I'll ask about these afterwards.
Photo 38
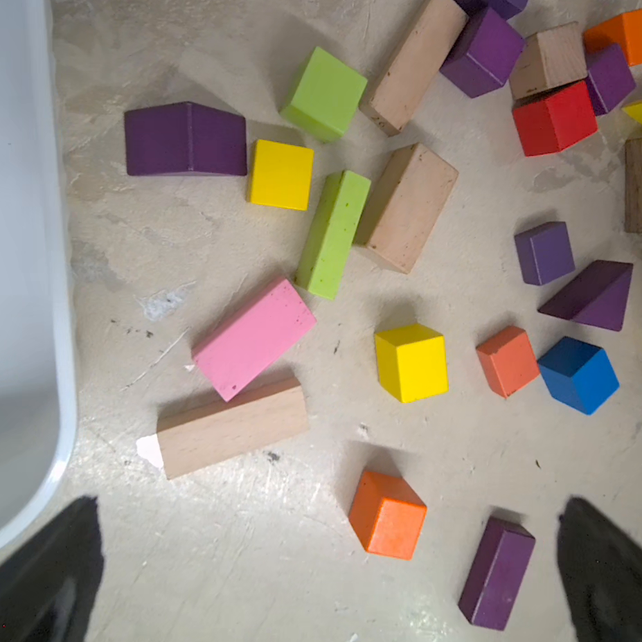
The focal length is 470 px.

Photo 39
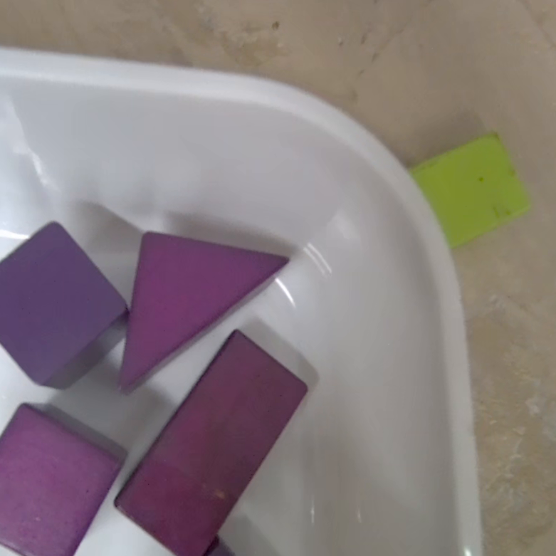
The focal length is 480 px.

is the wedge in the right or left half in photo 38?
left
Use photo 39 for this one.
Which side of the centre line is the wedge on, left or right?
left
